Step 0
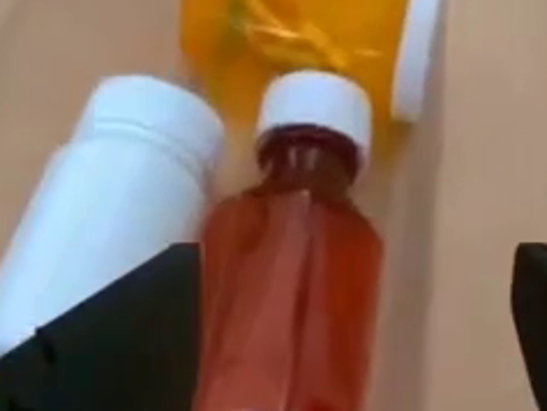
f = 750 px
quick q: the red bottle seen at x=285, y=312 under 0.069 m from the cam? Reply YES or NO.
NO
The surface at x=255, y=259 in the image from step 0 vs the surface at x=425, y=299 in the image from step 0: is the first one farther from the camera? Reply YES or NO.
NO
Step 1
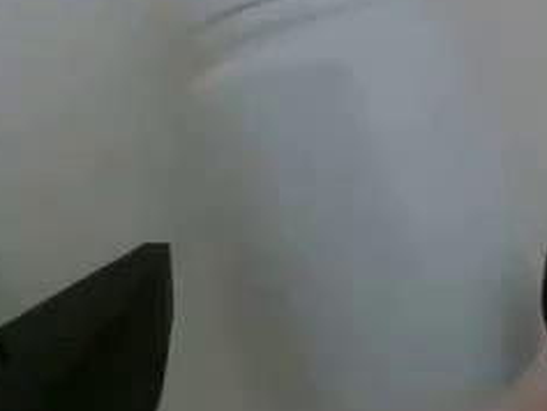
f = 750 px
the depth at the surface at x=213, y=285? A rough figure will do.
0.14 m
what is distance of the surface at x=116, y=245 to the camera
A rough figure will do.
0.14 m
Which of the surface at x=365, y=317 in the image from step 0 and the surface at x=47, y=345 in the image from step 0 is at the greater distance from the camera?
The surface at x=365, y=317 in the image from step 0
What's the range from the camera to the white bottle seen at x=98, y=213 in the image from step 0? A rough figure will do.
0.16 m
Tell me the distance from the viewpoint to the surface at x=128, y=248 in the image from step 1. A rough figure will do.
0.14 m
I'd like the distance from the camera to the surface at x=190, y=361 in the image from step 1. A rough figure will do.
0.14 m
